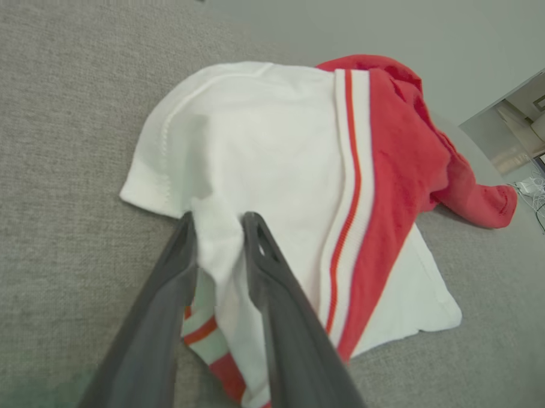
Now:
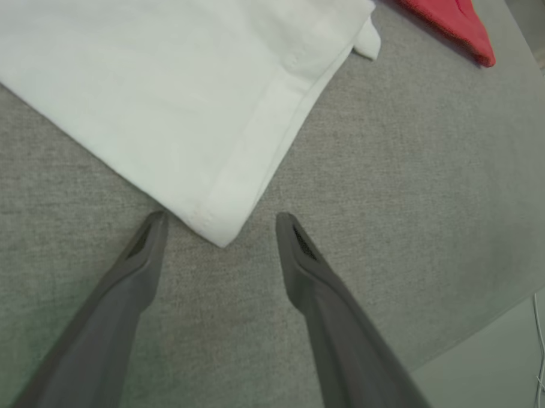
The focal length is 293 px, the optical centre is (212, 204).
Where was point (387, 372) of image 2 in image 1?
on the gripper
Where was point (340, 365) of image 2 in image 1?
on the gripper
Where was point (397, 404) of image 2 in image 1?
on the gripper
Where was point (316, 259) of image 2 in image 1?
on the gripper
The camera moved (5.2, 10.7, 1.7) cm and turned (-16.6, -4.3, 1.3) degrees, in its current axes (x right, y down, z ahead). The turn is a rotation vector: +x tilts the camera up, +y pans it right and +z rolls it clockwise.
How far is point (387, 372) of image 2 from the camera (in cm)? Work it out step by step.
In image 1: it moves with the camera, so can't triangulate
Depth ≈ 5.4 cm
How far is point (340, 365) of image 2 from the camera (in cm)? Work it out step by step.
In image 1: it moves with the camera, so can't triangulate
Depth ≈ 5.8 cm
